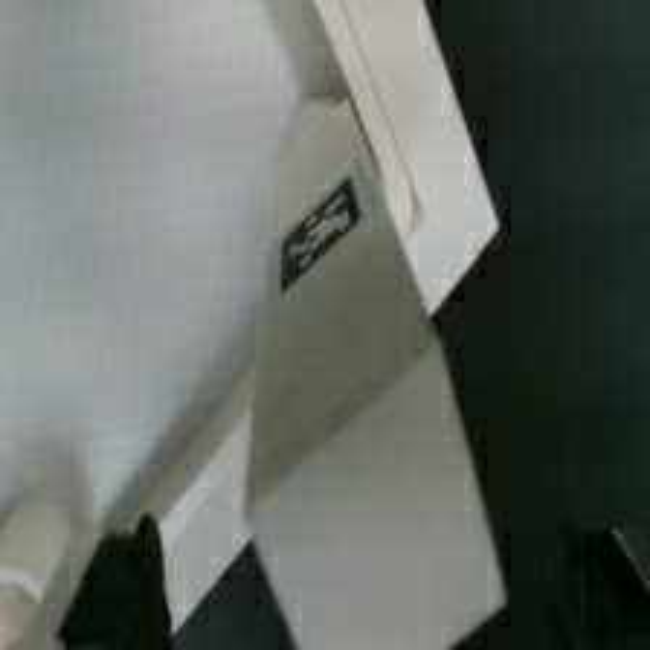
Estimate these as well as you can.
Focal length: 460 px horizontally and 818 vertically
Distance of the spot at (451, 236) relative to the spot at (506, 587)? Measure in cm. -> approx 13.8 cm
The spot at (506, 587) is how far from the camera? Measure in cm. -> Approximately 25.2 cm.
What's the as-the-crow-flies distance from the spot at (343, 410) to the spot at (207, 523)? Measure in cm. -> approx 14.3 cm
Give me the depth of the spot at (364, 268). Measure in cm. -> Maybe 8.9 cm.
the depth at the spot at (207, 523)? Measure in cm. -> Its depth is about 19.3 cm.
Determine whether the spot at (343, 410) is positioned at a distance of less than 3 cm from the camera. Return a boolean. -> False
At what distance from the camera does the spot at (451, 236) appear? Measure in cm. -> Close to 17.1 cm.
